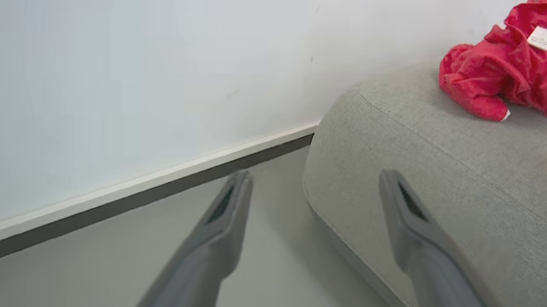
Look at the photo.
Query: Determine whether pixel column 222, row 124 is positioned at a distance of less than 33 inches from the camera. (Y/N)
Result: Y
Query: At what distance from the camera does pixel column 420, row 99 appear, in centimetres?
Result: approximately 40.7 centimetres
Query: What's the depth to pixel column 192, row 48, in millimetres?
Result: approximately 520 millimetres
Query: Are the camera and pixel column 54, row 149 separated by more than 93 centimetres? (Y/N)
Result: N
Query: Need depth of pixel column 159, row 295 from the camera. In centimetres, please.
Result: approximately 6.7 centimetres
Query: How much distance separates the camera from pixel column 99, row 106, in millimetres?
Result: approximately 494 millimetres
